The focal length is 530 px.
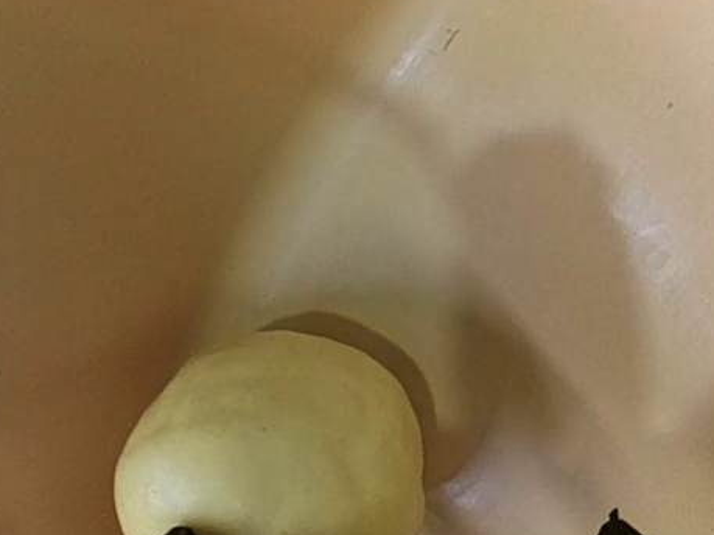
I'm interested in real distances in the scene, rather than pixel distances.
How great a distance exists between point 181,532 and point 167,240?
6.9cm

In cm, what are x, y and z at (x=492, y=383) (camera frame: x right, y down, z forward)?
(3.6, 3.1, 13.4)

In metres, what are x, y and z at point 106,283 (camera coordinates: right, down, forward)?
(-0.060, 0.004, 0.116)

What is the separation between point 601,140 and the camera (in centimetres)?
11.8

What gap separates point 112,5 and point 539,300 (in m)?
0.115

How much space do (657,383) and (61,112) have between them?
14.5 cm

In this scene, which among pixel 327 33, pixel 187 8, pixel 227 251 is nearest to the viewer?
pixel 187 8

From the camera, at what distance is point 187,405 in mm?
99

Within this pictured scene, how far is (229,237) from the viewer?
0.477 ft

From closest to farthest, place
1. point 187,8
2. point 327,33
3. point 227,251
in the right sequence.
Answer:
point 187,8, point 327,33, point 227,251

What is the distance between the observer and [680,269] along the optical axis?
113 mm

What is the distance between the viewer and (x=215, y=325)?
15.9cm

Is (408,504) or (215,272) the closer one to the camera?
(408,504)

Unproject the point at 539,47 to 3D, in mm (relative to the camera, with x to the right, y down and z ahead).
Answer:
(46, -56, 121)

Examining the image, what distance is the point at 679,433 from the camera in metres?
0.115

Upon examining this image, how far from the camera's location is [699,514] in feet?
0.370

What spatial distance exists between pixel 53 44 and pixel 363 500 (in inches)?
3.93

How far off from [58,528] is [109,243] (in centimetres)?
8.0

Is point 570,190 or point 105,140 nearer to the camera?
point 105,140

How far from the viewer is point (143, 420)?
0.104 meters

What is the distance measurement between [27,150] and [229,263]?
0.077 metres

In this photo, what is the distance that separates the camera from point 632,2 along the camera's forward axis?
11.0 centimetres

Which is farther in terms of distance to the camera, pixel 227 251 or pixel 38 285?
pixel 227 251
